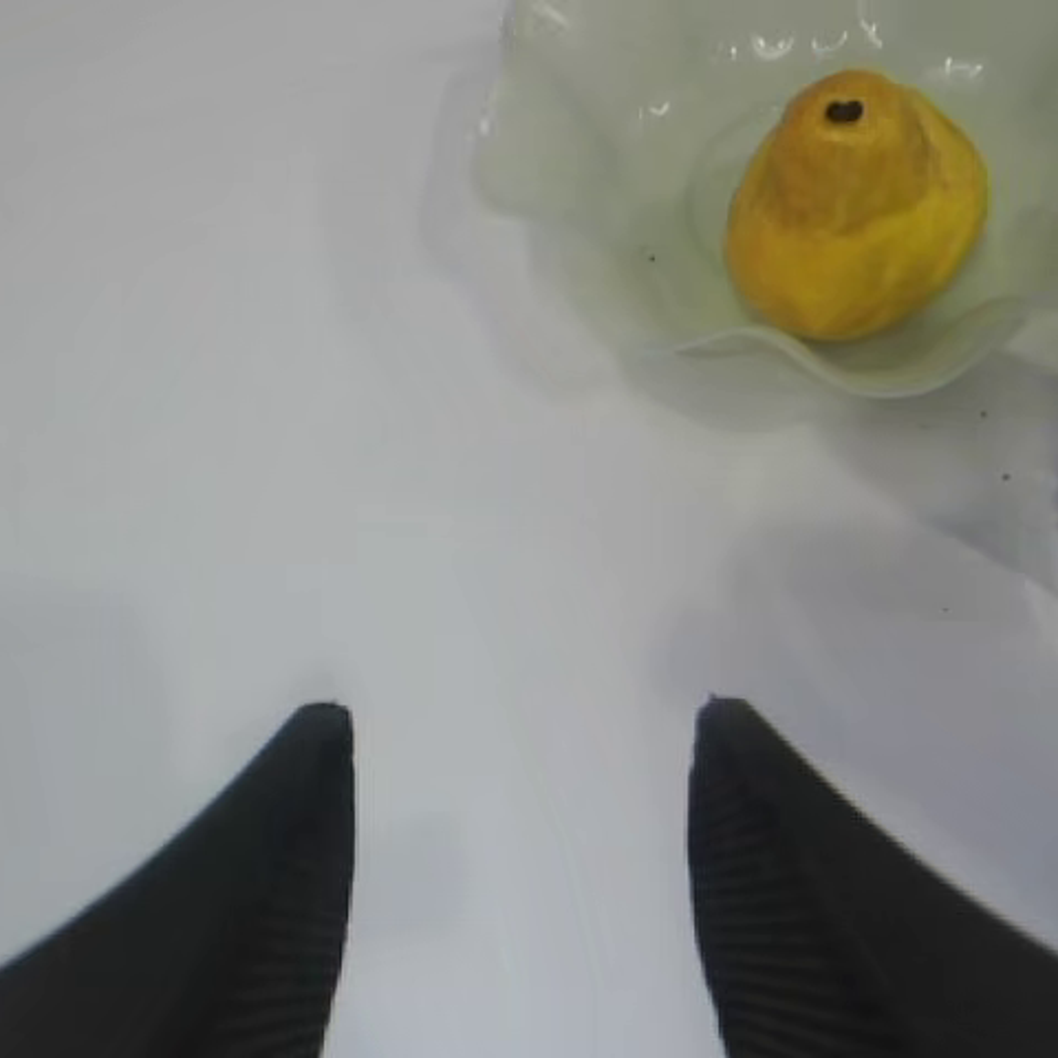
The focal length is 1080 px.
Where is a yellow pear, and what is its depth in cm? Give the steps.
Position in the image: (858, 210)
Endpoints: (758, 150), (950, 278)
Span in pixels = sqrt((950 - 758)**2 + (278 - 150)**2) = 231 px
Physical span ~ 6.7 cm
Distance = focal length * physical span / span in pixels = 1080 * 6.7 / 231 = 31.3 cm
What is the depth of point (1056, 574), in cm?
29.8
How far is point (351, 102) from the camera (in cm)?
43.3
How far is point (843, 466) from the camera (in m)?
0.32
